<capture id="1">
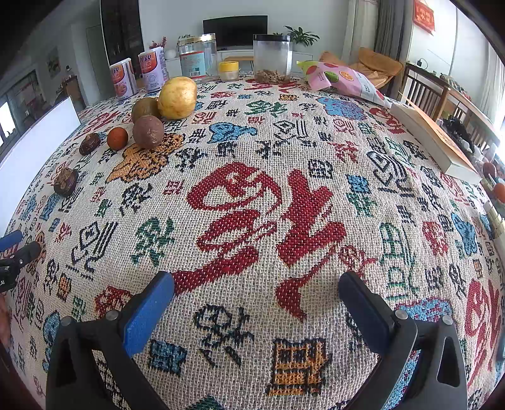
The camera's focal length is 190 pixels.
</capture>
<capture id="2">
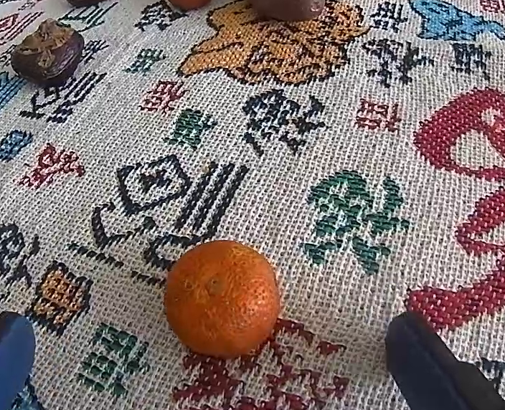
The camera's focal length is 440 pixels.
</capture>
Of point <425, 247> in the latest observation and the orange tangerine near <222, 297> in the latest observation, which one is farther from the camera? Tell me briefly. Point <425, 247> in the latest observation lies farther out.
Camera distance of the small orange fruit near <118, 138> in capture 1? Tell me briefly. Roughly 0.189 m.
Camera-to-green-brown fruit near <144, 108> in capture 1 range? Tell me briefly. Around 0.207 m.
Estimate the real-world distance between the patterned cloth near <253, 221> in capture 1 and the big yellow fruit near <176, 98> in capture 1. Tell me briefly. Roughly 0.190 m in a straight line.
